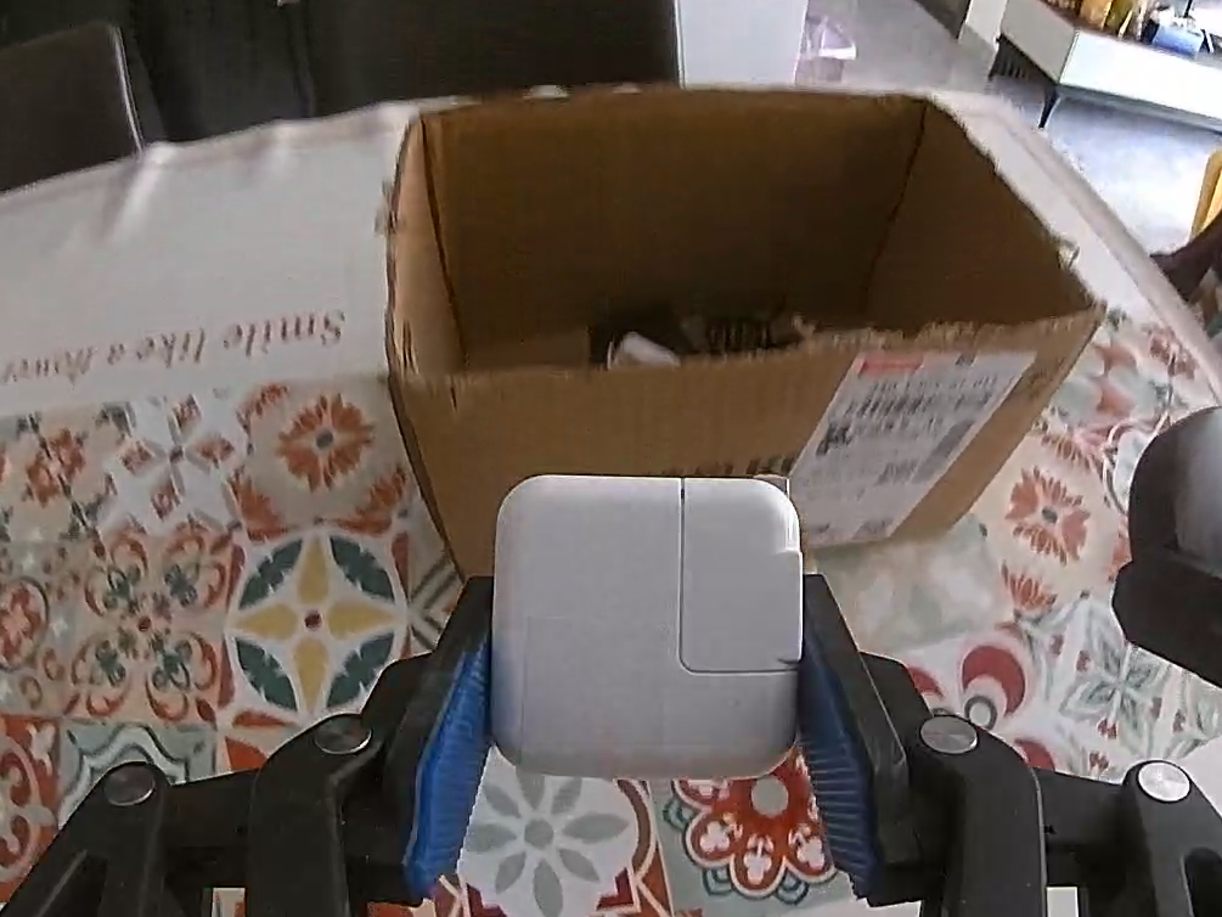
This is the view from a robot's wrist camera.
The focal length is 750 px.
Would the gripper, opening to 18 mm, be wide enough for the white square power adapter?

no

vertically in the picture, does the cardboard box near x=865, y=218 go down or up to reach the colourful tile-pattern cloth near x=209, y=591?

down

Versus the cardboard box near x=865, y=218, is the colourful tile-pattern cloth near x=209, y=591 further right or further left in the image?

left

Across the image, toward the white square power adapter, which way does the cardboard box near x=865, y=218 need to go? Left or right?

left

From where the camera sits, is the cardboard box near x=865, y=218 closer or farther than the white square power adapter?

farther

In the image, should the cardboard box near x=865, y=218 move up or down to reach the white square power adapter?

down

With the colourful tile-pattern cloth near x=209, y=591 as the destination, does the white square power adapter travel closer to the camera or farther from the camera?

farther

